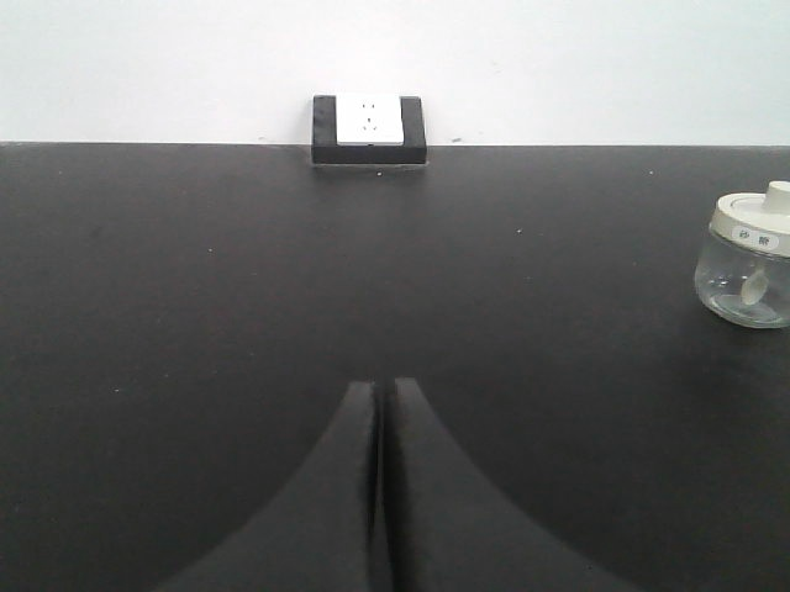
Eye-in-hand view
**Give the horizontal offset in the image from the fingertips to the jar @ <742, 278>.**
right 0.257 metres

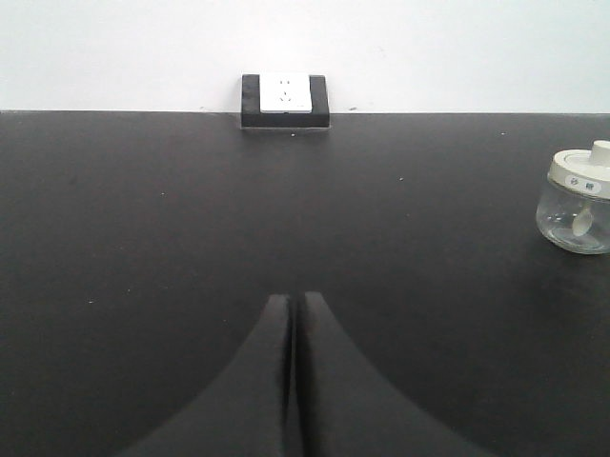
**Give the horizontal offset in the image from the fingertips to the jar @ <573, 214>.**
right 0.256 metres

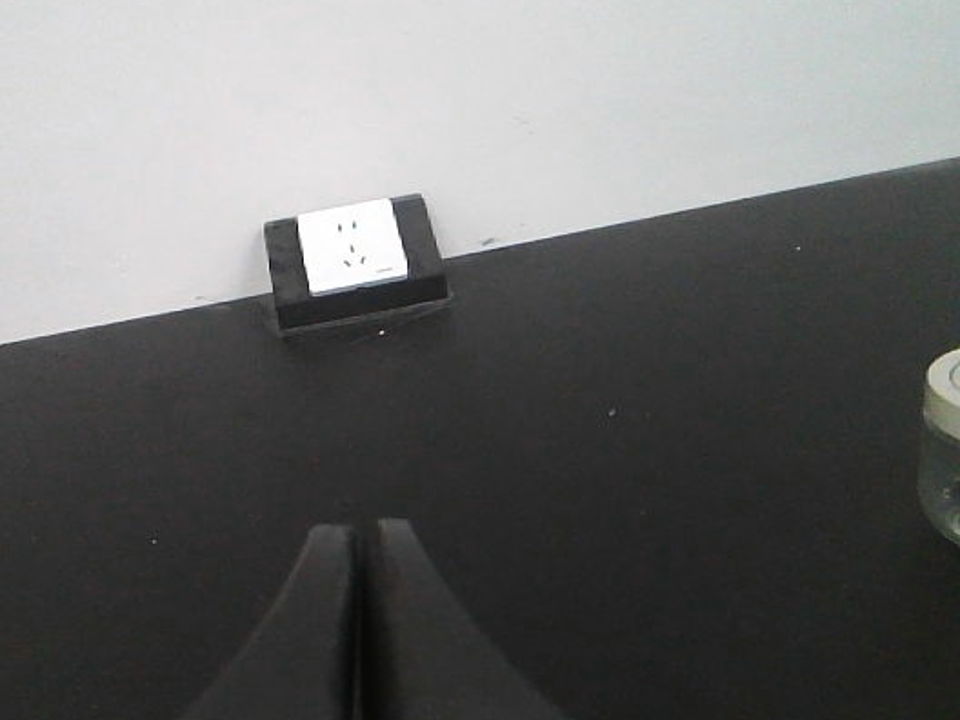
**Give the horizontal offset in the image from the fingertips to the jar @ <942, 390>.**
right 0.259 metres

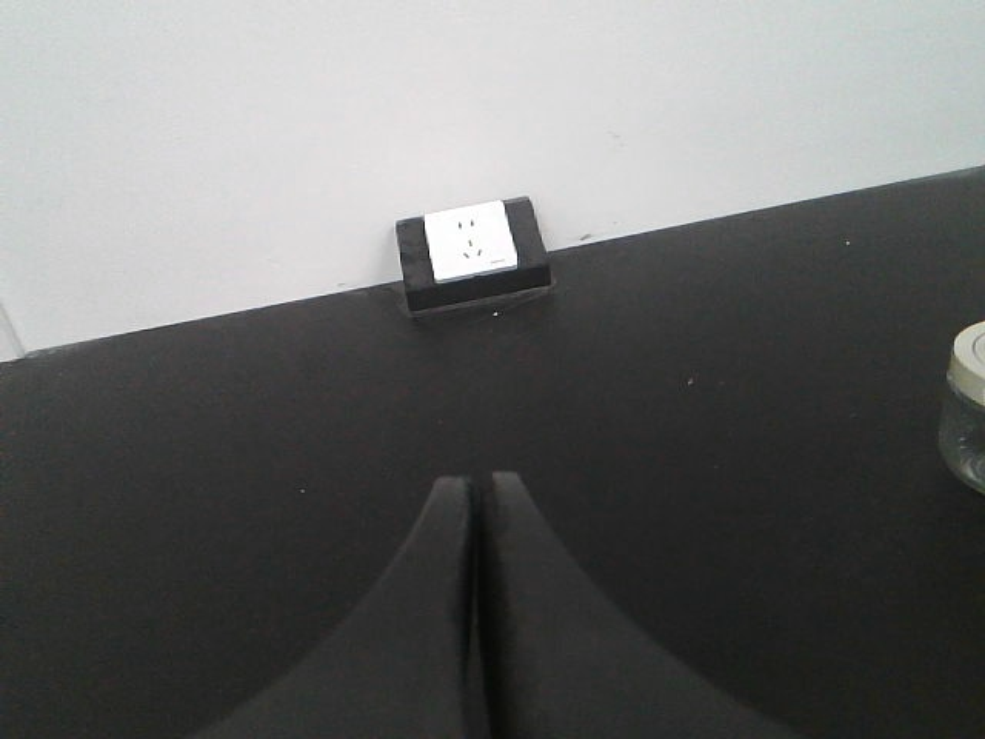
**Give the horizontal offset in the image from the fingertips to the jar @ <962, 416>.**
right 0.264 metres

